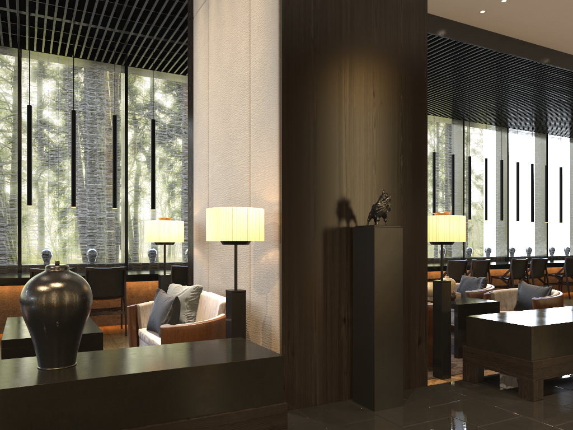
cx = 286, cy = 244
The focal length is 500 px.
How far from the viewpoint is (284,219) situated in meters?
3.23

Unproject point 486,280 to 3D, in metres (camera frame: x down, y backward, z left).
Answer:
(0.44, -6.04, -2.44)

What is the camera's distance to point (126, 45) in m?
7.66

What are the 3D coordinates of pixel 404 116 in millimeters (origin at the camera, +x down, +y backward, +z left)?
(-957, -3702, -880)

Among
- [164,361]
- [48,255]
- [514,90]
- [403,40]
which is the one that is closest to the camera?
[164,361]

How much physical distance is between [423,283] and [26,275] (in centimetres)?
506

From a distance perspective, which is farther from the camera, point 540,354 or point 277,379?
point 540,354

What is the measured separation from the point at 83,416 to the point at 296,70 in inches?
94.4

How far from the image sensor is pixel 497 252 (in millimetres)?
12007

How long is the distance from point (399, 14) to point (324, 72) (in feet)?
2.76

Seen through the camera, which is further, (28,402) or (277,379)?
(277,379)

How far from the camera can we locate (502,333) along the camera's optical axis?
3638 mm

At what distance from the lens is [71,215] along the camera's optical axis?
7585 mm

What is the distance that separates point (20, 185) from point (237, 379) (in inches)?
244

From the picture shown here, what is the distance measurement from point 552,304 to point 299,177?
128 inches

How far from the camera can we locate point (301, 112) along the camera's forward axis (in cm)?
329

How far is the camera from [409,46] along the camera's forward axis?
373 cm

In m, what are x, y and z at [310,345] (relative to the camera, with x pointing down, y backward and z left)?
(0.68, -3.32, -0.16)

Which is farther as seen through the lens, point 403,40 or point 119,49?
point 119,49

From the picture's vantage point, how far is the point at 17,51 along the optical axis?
285 inches

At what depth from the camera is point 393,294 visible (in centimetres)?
328

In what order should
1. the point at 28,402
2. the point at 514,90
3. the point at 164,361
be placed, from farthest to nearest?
the point at 514,90
the point at 164,361
the point at 28,402

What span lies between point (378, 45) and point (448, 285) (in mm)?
1942
